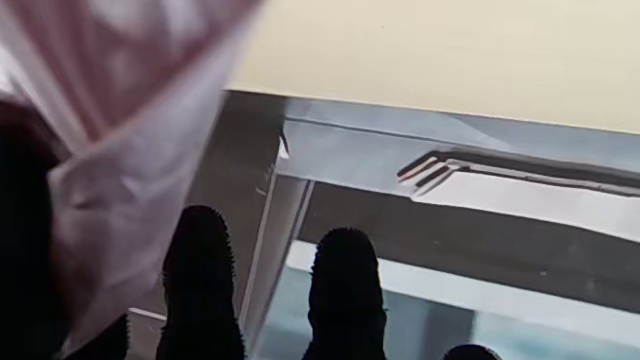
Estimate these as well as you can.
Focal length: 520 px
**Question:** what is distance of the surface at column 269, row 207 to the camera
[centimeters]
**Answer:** approx. 49.0 cm

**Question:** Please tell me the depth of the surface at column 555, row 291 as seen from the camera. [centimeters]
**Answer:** approx. 46.4 cm

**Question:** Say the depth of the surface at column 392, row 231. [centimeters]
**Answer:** approx. 48.1 cm

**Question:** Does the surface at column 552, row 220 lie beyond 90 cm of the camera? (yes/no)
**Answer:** no

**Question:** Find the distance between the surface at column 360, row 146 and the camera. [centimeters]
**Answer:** approx. 49.5 cm

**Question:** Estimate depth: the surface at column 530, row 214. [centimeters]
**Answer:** approx. 47.8 cm

